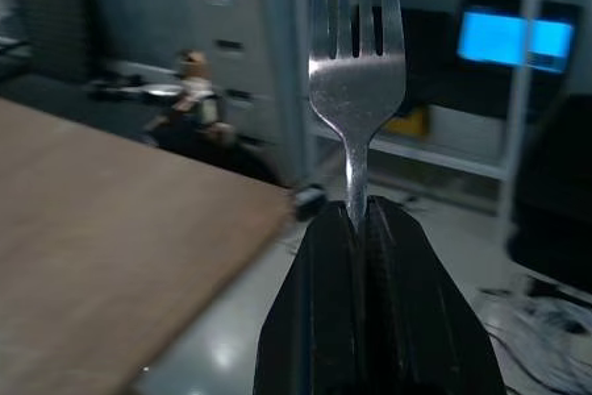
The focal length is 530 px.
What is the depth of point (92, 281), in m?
0.338
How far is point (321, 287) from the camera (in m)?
0.075
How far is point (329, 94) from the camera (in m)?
0.121
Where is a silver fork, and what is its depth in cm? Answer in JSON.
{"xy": [355, 87], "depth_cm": 12.0}
